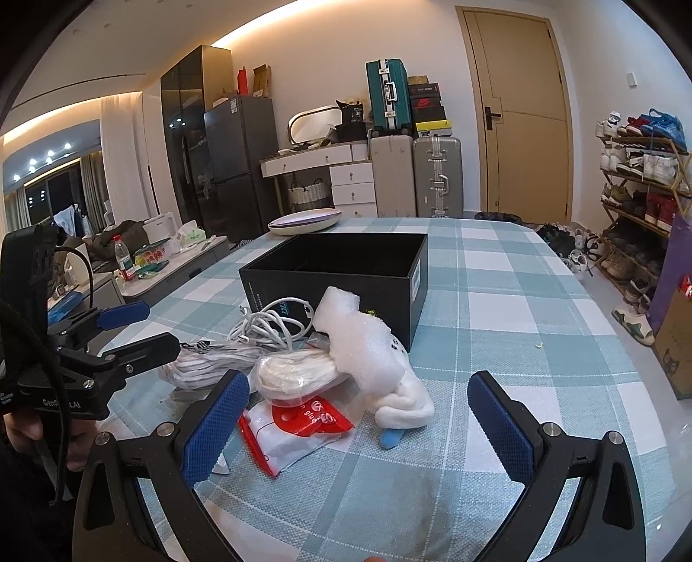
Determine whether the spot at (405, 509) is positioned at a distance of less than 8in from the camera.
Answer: yep
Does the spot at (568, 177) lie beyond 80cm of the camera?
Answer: yep
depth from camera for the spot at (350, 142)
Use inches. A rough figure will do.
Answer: 69in
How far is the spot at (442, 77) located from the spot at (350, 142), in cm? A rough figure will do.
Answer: 105cm
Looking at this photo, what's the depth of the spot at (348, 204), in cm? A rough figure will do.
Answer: 200cm
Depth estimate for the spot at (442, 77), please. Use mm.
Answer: 1574mm
